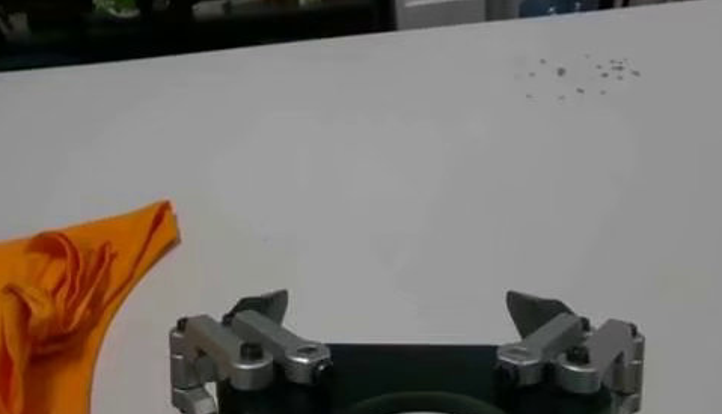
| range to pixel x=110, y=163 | 20 in |
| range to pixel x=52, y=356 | 13 in |
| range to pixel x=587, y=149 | 16 in |
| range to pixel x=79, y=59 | 48 in |
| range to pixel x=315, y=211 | 16 in |
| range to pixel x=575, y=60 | 20 in |
